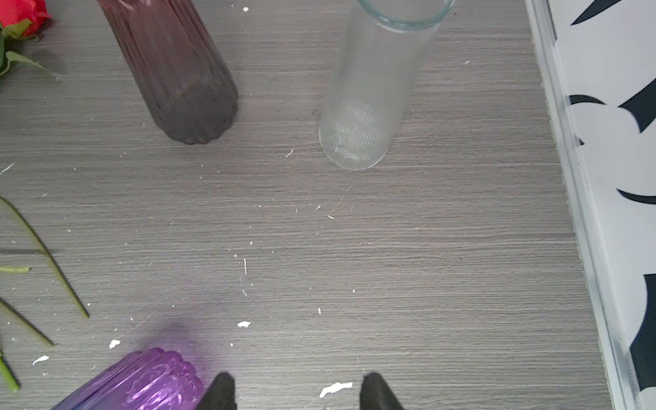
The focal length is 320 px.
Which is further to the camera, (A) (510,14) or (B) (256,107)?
(A) (510,14)

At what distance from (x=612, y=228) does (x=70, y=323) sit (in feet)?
2.011

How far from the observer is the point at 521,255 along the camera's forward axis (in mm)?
373

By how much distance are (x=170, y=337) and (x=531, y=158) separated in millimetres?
456

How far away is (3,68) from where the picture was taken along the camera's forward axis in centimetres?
38.0

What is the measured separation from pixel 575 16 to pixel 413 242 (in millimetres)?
373

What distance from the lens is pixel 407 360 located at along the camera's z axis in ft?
1.105

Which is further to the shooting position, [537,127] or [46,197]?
[537,127]

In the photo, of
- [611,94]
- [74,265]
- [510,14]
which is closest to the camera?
[74,265]

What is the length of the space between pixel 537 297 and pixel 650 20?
31.0cm

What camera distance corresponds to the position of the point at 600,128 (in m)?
0.421

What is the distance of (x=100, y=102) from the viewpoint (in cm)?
38.8

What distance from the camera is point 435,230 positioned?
373mm

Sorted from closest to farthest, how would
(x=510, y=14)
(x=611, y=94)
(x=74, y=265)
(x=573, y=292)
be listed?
(x=74, y=265) → (x=573, y=292) → (x=611, y=94) → (x=510, y=14)

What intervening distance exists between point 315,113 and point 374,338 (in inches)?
9.99

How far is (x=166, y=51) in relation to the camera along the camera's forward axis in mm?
254

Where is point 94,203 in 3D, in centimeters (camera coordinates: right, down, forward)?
(-27.3, -0.1, 35.7)

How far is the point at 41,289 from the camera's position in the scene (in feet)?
1.089

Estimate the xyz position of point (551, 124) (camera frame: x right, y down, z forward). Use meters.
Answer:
(0.277, -0.095, 0.421)

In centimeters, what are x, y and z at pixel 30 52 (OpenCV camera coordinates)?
(-39.3, -18.8, 39.7)

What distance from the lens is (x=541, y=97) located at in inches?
16.92

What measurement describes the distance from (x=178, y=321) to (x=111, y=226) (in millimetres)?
130

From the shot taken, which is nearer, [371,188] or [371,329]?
[371,329]
